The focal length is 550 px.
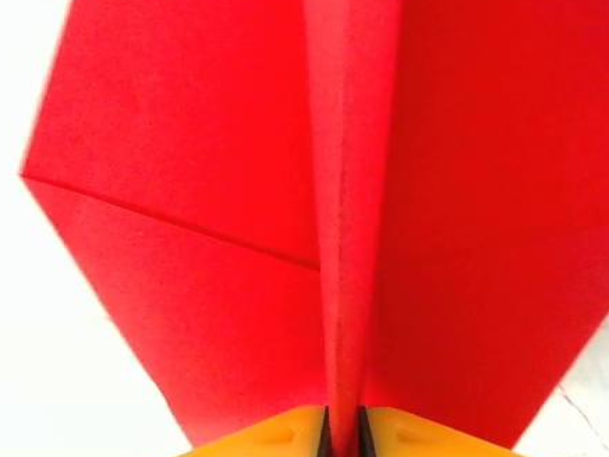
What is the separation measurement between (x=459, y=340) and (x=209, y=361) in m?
0.050

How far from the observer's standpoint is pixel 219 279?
108mm

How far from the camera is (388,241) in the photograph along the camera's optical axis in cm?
10.2

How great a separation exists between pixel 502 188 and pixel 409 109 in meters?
0.022

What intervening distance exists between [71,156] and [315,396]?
67 millimetres

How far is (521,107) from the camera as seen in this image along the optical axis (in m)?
0.092

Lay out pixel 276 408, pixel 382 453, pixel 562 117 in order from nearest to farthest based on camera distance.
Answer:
1. pixel 382 453
2. pixel 562 117
3. pixel 276 408

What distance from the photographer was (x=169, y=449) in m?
0.122

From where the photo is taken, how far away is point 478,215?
0.321ft

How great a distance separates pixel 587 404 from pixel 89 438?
106 millimetres

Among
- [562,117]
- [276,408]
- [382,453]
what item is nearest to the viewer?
[382,453]

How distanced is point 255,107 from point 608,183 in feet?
0.209

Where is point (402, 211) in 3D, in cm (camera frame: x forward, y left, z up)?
(10.0, -1.8, 0.3)

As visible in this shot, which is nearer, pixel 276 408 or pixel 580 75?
pixel 580 75

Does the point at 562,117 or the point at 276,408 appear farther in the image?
the point at 276,408

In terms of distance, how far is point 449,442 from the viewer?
7.3cm

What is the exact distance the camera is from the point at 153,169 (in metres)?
0.105

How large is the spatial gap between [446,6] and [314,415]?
0.230ft

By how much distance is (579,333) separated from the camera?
0.327 ft

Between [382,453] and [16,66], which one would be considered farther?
[16,66]

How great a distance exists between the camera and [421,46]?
0.093 meters

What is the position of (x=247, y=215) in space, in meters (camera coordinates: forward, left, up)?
(0.104, 0.011, 0.002)

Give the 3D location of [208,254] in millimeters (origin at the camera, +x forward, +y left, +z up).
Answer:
(107, 18, -5)
